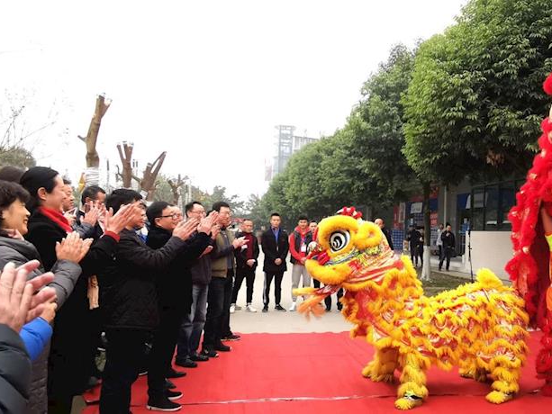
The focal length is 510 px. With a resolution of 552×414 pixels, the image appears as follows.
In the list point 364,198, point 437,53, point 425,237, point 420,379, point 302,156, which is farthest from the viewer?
point 302,156

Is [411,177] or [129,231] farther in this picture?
[411,177]

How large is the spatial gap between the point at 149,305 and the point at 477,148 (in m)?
6.28

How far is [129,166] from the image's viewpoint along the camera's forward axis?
13.3m

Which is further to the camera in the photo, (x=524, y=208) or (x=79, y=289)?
(x=524, y=208)

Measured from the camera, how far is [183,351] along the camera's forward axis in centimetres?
520

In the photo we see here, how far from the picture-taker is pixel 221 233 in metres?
6.50

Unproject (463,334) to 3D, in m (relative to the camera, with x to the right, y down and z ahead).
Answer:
(1.49, 1.01, 3.91)

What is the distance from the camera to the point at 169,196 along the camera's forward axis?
43.9m

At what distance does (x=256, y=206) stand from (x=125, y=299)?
61.4 metres

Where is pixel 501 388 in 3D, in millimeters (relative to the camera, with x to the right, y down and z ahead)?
(1771, 1432, 3848)

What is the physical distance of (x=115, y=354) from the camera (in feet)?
10.5

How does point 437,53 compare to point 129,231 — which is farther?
point 437,53

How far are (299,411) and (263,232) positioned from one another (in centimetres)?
519

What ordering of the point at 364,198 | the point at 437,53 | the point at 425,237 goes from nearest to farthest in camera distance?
the point at 437,53 < the point at 425,237 < the point at 364,198

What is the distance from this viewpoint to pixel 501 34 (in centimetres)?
730

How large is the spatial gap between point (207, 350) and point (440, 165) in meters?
5.67

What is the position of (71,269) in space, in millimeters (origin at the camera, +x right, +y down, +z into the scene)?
(-880, 273, 2361)

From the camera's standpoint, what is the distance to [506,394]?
383 cm

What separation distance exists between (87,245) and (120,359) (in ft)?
3.36

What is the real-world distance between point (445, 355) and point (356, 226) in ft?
4.09

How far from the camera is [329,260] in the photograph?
418 centimetres

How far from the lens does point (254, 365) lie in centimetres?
519
